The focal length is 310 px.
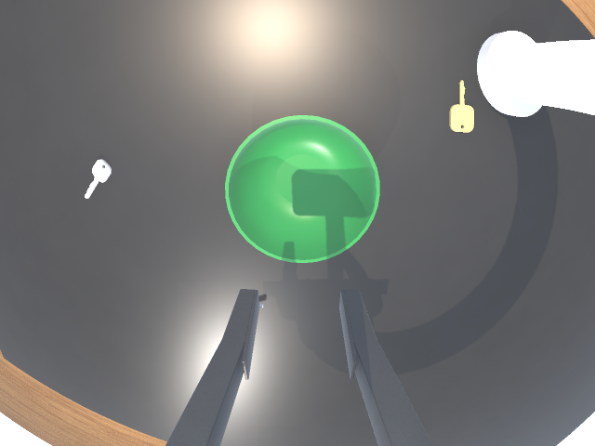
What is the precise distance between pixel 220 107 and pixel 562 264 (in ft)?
1.628

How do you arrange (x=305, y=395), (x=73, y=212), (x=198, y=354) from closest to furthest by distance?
(x=73, y=212) < (x=198, y=354) < (x=305, y=395)

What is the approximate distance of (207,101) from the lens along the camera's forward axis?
0.850ft

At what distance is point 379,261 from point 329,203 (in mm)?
91

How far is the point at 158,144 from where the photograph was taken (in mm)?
274

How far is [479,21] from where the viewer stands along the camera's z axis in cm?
22.2

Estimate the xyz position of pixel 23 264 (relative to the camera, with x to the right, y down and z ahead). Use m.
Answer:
(-0.413, 0.062, 0.332)

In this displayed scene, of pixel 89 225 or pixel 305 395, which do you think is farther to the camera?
pixel 305 395

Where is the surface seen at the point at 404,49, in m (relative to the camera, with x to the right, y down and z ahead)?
(0.098, -0.158, 0.239)

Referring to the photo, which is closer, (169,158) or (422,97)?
(422,97)

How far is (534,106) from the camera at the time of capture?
235 millimetres

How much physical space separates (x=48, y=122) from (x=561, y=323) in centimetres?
81.8

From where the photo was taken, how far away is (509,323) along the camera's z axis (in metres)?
0.373

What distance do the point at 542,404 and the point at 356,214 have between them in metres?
0.764

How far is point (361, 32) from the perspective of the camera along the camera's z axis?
235 mm

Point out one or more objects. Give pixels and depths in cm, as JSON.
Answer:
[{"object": "bowl", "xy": [302, 189], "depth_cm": 28.9}, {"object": "key", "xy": [461, 113], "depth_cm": 25.8}]

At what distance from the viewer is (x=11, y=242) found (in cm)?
31.8

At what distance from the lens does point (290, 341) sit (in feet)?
1.216
